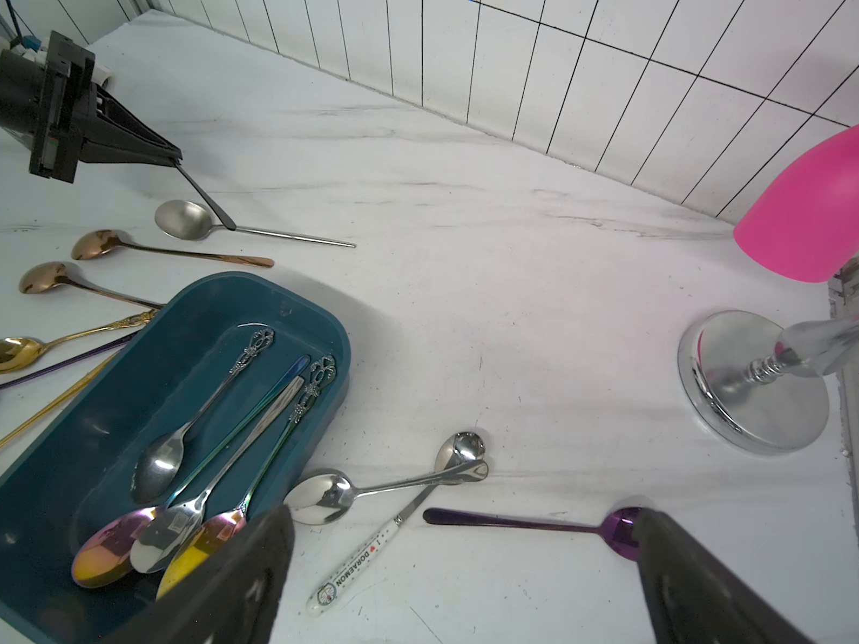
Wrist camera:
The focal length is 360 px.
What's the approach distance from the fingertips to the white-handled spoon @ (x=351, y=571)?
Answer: 11.1 centimeters.
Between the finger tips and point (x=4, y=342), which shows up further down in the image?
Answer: The finger tips.
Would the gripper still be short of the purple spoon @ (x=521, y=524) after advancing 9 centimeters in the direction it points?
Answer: Yes.
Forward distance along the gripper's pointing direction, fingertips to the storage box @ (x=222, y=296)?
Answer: 25.3 centimeters.
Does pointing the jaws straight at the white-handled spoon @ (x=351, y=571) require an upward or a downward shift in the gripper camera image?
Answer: Down.
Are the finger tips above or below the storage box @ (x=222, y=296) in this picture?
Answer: Below.
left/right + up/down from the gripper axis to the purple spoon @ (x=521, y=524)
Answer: 4.8 centimeters right, 19.6 centimeters down.
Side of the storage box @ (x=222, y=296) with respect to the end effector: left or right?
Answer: Left.
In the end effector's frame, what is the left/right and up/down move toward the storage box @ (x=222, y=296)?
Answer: 23.0 centimeters left, 4.3 centimeters down.
